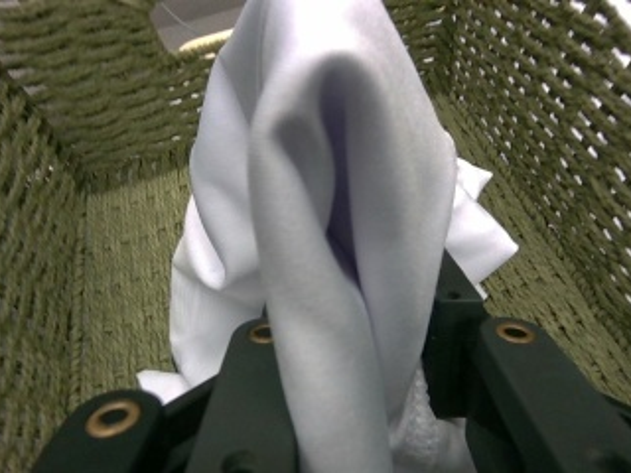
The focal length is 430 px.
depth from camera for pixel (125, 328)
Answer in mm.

224

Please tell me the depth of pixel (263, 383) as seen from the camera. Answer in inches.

2.6

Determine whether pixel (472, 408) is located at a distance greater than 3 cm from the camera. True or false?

true

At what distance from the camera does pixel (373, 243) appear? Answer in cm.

6.2

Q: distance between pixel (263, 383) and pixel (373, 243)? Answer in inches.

1.1

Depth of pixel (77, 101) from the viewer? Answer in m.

0.243

